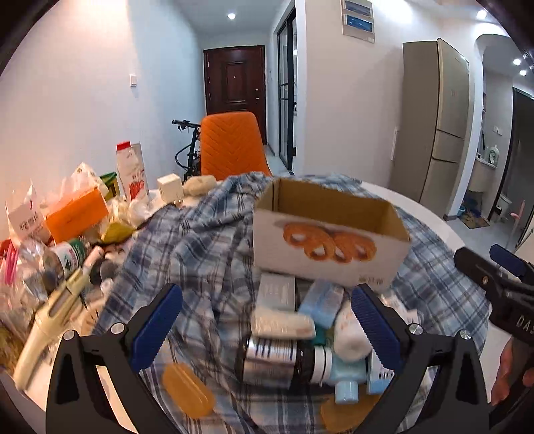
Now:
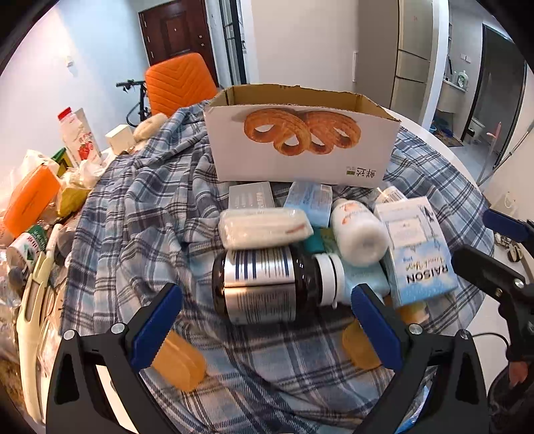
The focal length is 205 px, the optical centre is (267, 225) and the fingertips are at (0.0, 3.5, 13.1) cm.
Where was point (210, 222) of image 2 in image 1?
[240, 300]
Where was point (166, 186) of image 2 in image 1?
[207, 254]
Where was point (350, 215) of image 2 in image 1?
[348, 323]
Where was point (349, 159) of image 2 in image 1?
[363, 269]
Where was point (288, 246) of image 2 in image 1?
[296, 340]
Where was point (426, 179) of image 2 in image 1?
[430, 285]
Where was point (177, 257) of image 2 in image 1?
[210, 323]
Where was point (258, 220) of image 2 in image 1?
[279, 319]
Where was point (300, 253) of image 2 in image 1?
[305, 344]
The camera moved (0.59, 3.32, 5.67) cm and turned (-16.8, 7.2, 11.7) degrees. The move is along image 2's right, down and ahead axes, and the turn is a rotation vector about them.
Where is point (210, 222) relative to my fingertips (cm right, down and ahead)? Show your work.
Same point in image 1: (240, 300)
Lens distortion: too large to triangulate
Depth ≈ 20.9 cm
Right of the camera ≈ -6.0 cm
Down from the camera ≈ -0.3 cm
Offset = (right, down, depth) - fingertips = (-6.0, -0.3, 20.9) - (0.0, 3.5, 13.1) = (-6.0, -3.8, 7.8) cm
Would closing now pinch that exact spot? no
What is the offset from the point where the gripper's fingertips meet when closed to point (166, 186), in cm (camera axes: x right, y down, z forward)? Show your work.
Same point in image 1: (207, 254)
Lens distortion: too large to triangulate
Depth ≈ 27.8 cm
Right of the camera ≈ -15.1 cm
Down from the camera ≈ -5.9 cm
Offset = (right, down, depth) - fingertips = (-15.1, -5.9, 27.8) - (0.0, 3.5, 13.1) = (-15.1, -9.4, 14.7) cm
Would closing now pinch that exact spot? no
